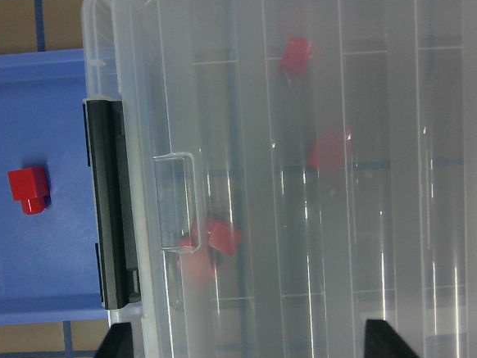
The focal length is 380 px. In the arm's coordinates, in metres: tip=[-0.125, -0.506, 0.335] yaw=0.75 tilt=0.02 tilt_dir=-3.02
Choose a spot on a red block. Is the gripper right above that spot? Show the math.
Red block: at (28, 182)
Spot straight below the gripper: (230, 214)
Error right in the image ~ -0.245 m
Error up in the image ~ 0.042 m
Image right, in the arm's axes = (cos(yaw), sin(yaw)) = (cos(0.75), sin(0.75)) = (0.732, 0.682)
Image up, in the arm's axes = (-sin(yaw), cos(yaw)) = (-0.682, 0.732)
Move = error right * image right + error up * image up = -0.245 * (0.732, 0.682) + 0.042 * (-0.682, 0.732) = (-0.208, -0.136) m
Target = tip + move = (-0.125, -0.506) + (-0.208, -0.136) = (-0.333, -0.642) m
Length of the move = sqrt((-0.208)**2 + (-0.136)**2) = 0.249 m
Lined up (within 0.02 m)? 0.249 >= 0.02, so no
